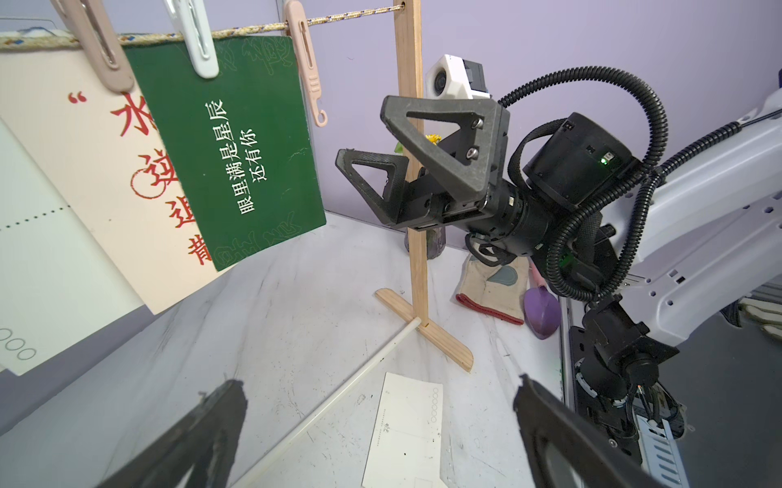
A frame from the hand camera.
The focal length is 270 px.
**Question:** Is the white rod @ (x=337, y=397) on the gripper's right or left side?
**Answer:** Left.

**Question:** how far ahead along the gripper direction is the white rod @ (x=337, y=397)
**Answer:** 208 millimeters.

